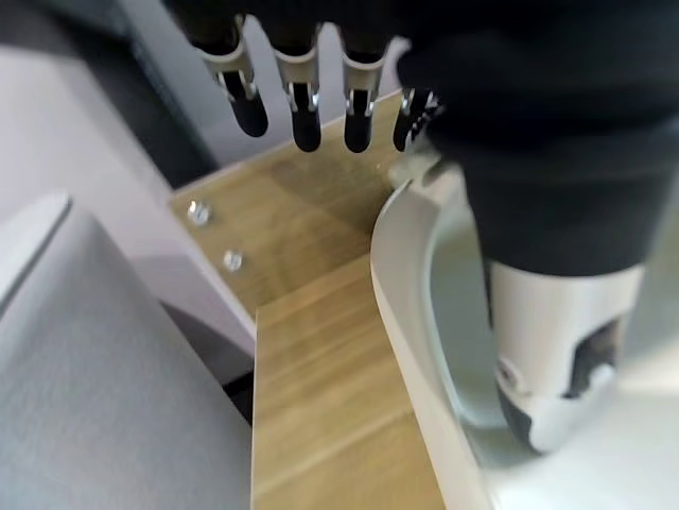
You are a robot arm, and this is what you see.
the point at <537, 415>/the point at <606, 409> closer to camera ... the point at <537, 415>
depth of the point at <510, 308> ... 7cm
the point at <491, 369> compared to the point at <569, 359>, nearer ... the point at <569, 359>
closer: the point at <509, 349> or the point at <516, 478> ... the point at <509, 349>
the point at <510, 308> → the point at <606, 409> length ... 9cm
